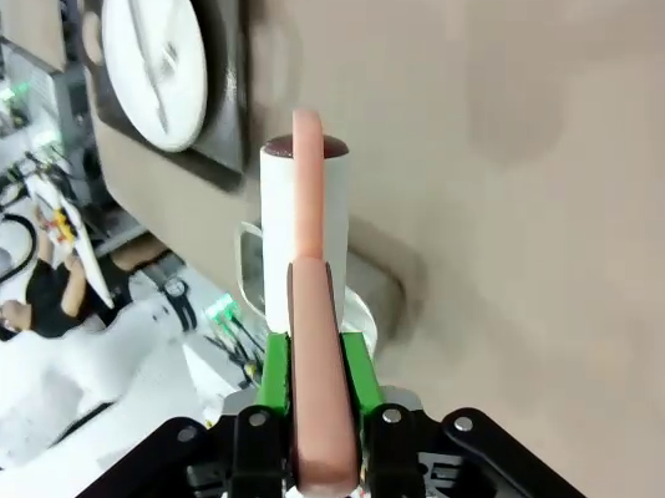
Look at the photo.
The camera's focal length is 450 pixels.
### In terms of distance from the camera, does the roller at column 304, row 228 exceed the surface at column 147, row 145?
No.

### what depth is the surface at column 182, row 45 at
0.442 m.

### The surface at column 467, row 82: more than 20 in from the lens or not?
No.

